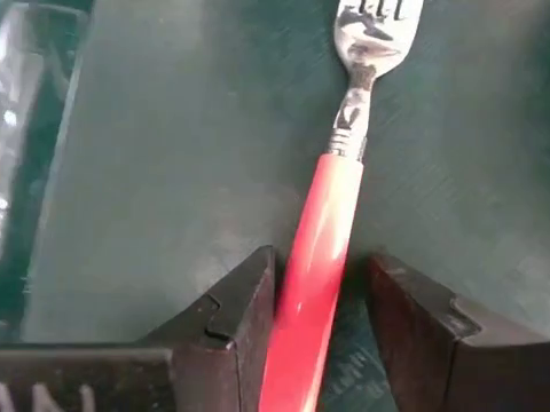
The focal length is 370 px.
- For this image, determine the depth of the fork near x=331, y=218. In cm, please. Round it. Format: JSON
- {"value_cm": 10}
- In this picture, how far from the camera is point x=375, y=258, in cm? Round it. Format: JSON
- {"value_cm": 9}
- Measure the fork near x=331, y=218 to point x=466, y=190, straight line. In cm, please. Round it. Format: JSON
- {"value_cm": 5}
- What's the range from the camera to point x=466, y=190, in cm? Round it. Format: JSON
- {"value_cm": 11}
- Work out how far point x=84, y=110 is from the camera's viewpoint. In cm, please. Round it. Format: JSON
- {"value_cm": 13}
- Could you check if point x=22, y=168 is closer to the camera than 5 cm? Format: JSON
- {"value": false}
